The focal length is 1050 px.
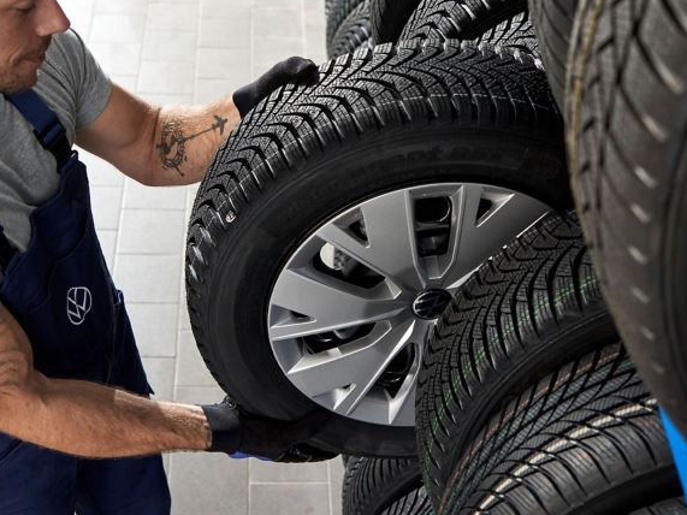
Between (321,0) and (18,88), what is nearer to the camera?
(18,88)

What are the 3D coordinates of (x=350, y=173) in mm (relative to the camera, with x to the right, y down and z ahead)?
(12, -137, 1720)

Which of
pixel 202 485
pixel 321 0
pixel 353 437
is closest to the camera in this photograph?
pixel 353 437

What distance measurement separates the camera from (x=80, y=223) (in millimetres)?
2058

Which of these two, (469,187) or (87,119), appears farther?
(87,119)

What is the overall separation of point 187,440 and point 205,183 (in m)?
0.51

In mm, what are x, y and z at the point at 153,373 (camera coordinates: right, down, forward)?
(-631, 385, 3490)

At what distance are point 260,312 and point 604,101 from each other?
1.18 metres

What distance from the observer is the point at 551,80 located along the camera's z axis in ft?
3.57

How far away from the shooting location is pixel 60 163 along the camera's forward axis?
202cm

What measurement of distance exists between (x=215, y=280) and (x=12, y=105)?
0.51 m

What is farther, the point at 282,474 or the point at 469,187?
the point at 282,474

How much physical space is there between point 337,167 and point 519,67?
1.11 feet

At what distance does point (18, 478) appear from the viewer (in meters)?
2.11

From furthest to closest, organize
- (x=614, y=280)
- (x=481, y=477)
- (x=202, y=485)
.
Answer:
1. (x=202, y=485)
2. (x=481, y=477)
3. (x=614, y=280)

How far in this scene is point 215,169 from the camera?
188 cm

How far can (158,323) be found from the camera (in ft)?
12.0

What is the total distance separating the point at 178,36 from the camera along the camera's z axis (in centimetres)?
507

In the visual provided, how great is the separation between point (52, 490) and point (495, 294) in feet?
3.63

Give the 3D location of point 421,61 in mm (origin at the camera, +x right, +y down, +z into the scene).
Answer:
(128, -321, 1722)

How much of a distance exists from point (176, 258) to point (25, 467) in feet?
6.03

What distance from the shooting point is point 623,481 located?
1285 millimetres

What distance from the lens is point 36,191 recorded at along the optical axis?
6.52 feet
